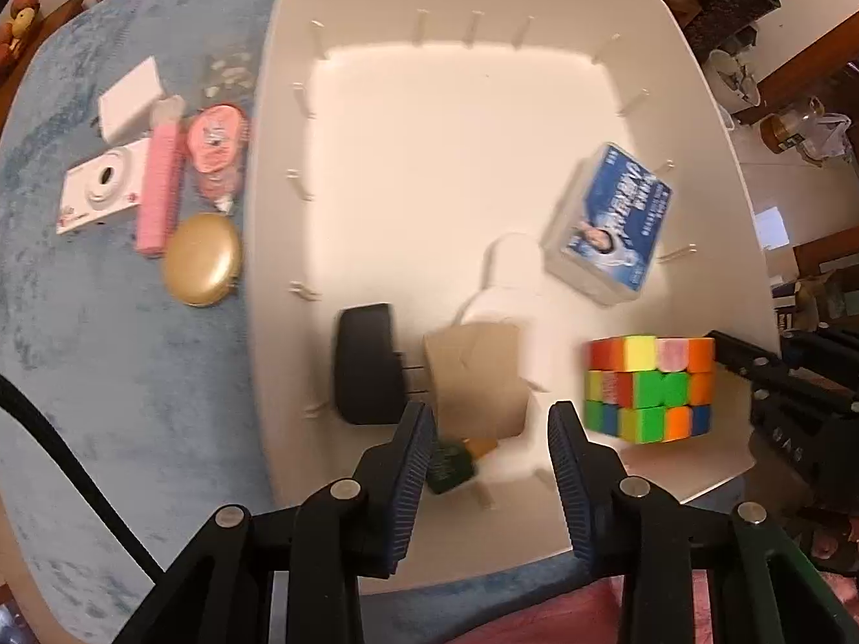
Operator: If this photo were flipped top-to-bottom, which side of the colour cube located at [648, 391] would the gold cap located at [451, 465] be on: right or left?
Robot: Left
Operator: Which is horizontally closer to the image's left edge, the pink round pack or the gold cap located at [451, 465]?
Robot: The pink round pack
Operator: If you rotated the image a half turn, which side of the pink bar would the colour cube located at [648, 391] be on, right or left?
Robot: Left
